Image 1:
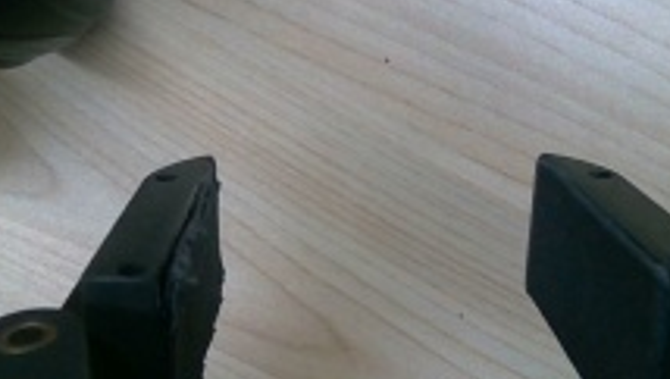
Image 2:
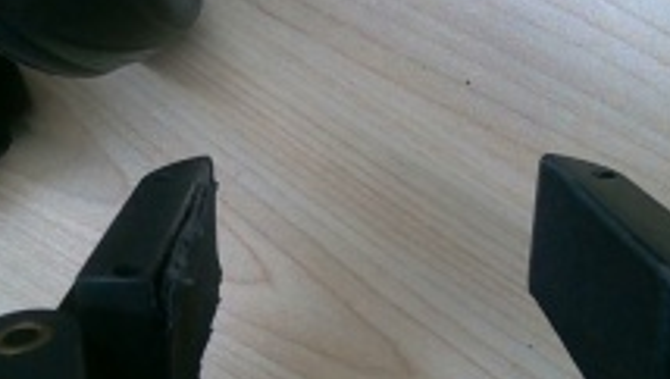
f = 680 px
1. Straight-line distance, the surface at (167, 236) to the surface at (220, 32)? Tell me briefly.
About 9.3 centimeters, straight-line.
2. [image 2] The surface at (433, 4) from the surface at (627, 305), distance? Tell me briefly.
Close to 9.8 centimeters.
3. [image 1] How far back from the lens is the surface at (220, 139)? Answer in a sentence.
Its depth is about 16.2 centimeters.
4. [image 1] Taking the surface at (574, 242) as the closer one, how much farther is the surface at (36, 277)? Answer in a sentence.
The surface at (36, 277) is farther by 7.2 centimeters.
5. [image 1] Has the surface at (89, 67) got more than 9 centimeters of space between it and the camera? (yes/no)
yes
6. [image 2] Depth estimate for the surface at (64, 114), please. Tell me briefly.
Looks like 16.3 centimeters.
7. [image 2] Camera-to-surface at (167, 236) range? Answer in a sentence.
It's 7.9 centimeters away.
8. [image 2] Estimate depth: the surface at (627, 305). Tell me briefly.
Depth: 8.0 centimeters.
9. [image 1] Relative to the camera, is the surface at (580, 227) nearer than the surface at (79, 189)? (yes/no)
yes
